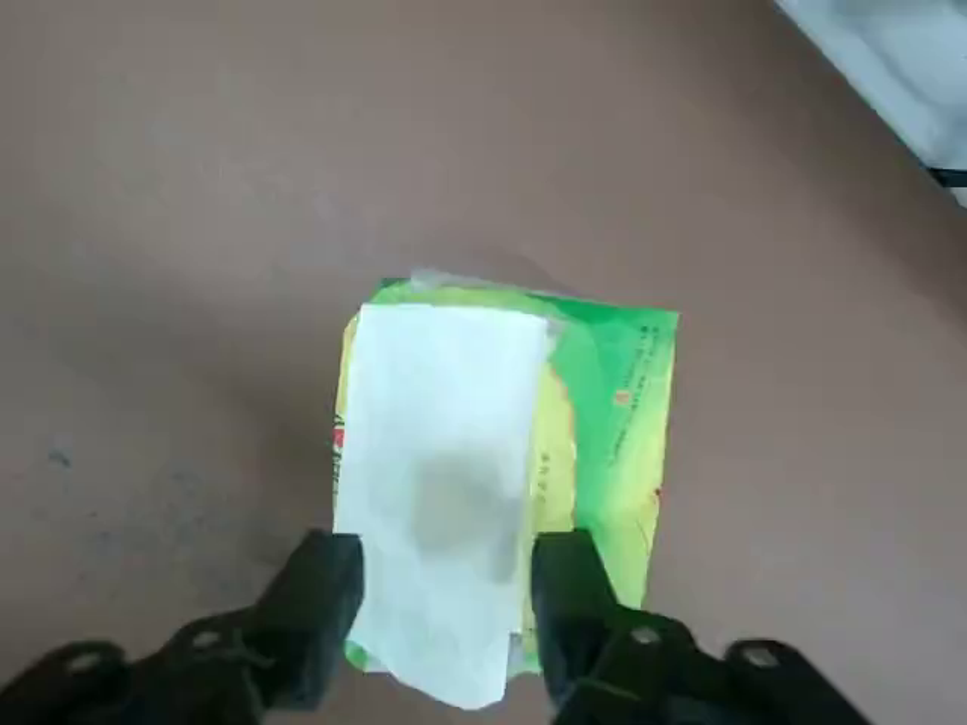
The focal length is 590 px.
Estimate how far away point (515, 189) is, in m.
0.236
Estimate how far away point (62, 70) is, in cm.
19.8
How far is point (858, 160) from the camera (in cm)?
27.2
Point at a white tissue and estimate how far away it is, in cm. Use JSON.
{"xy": [444, 577], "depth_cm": 17.2}
